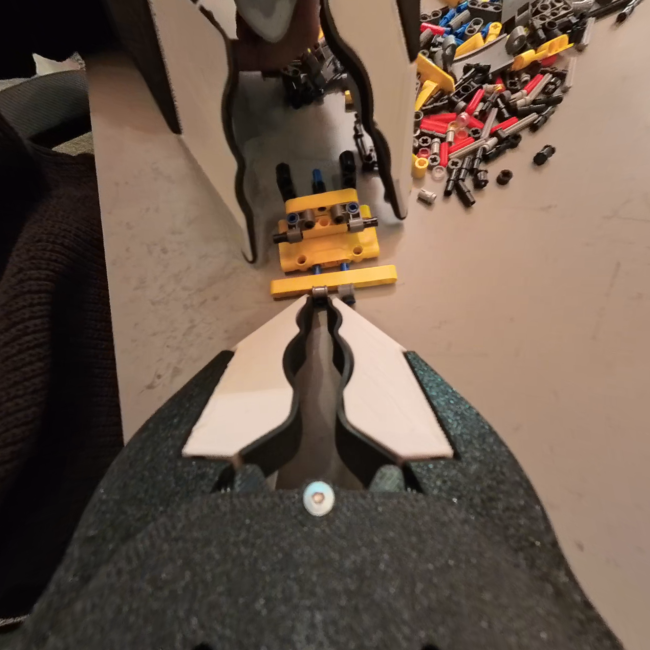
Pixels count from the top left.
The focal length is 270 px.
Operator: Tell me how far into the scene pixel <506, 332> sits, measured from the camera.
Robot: 0.143 metres
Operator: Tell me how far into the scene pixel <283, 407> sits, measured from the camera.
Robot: 0.075 metres
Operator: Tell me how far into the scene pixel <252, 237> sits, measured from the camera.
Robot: 0.151 metres
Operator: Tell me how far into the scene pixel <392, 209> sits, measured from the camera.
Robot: 0.157 metres
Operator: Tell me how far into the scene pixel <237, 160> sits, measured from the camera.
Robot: 0.126 metres
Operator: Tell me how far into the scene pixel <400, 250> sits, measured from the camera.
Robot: 0.160 metres
